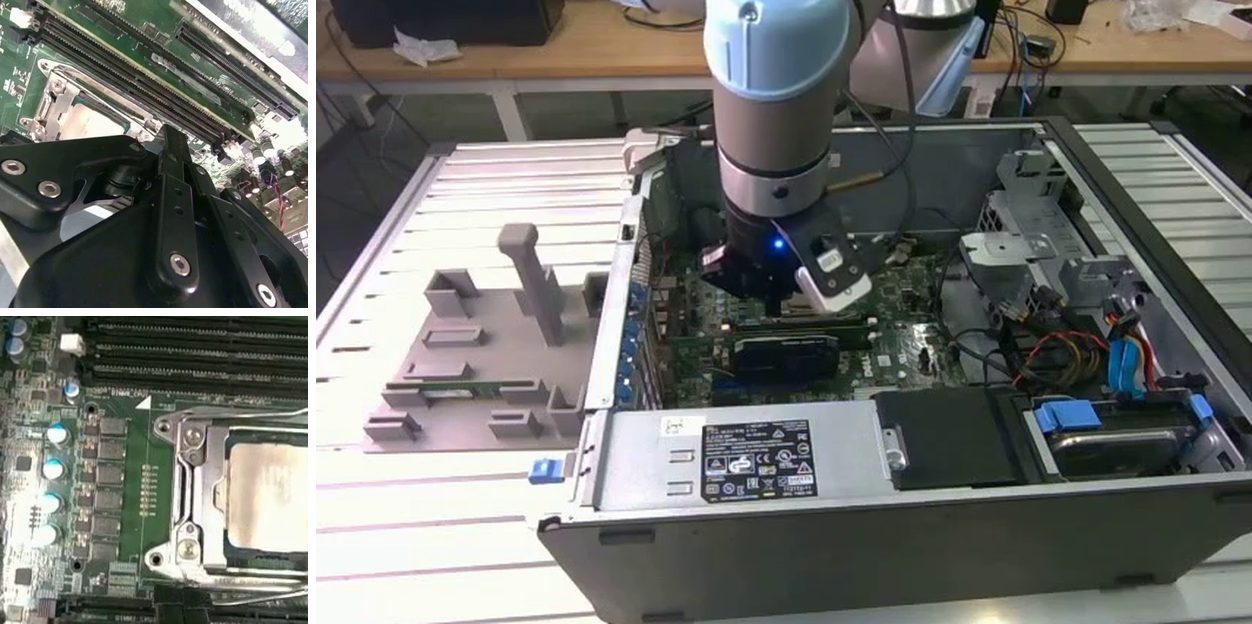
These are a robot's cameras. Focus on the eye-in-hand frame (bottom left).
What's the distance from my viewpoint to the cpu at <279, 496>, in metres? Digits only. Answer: 0.194
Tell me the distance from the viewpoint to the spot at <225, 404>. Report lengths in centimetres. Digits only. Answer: 20.7
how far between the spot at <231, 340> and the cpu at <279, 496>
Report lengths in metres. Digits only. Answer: 0.073
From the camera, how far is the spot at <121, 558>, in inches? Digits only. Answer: 7.8
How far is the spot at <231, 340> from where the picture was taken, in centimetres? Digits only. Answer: 20.6
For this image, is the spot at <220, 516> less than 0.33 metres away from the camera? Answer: Yes
